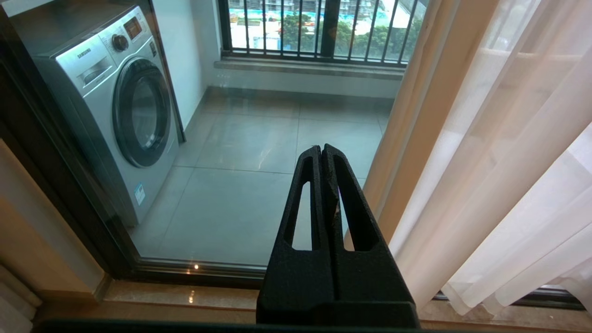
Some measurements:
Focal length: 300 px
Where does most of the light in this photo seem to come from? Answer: Most of the light seems to be daylight coming in from outside.
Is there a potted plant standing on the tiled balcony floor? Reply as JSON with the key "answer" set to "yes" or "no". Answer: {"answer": "no"}
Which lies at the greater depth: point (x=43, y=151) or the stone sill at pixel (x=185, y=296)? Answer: The stone sill at pixel (x=185, y=296)
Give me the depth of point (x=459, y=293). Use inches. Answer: 46.6 in
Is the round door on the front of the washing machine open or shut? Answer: The round door of the washing machine is shut.
